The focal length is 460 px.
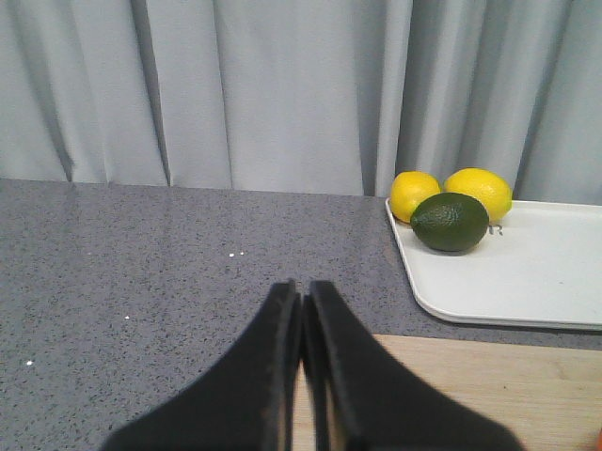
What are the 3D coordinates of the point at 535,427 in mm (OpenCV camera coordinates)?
(151, 144, 300)

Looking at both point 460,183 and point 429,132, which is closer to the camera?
point 460,183

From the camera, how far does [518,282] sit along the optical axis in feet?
1.566

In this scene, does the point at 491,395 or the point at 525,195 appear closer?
the point at 491,395

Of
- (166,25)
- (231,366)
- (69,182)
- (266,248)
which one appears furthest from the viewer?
(69,182)

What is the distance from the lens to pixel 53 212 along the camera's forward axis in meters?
0.581

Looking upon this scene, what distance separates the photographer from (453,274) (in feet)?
1.594

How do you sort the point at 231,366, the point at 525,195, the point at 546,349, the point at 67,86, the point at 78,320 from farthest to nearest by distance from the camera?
the point at 525,195 → the point at 67,86 → the point at 78,320 → the point at 546,349 → the point at 231,366

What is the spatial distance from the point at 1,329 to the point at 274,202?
13.73 inches

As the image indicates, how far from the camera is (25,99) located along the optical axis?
2.020 ft

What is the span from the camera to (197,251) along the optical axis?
512 mm

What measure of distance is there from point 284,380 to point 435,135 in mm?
623

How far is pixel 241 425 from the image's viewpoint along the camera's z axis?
6.0cm

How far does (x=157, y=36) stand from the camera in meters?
0.571

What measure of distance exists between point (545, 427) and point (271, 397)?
0.306m

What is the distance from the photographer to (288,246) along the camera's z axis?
1.739ft

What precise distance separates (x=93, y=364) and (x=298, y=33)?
1.433 feet

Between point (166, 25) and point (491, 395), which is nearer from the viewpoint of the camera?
point (491, 395)

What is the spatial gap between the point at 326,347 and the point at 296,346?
0.069 feet

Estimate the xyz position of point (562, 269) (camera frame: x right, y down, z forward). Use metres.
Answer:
(0.284, 0.070, 0.505)

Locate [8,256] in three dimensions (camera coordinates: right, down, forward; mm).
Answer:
(-307, 54, 487)

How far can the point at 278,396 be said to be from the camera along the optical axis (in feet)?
0.228

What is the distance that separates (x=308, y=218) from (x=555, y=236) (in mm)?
308
